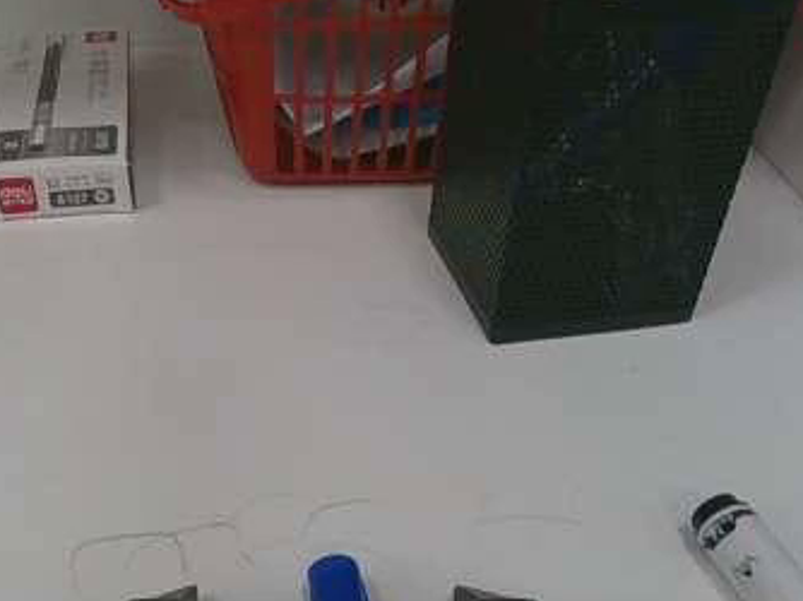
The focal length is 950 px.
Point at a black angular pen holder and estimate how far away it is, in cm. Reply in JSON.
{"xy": [599, 121], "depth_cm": 26.0}
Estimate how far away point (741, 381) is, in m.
0.293
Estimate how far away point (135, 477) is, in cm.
26.4
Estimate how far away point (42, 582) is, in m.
0.237
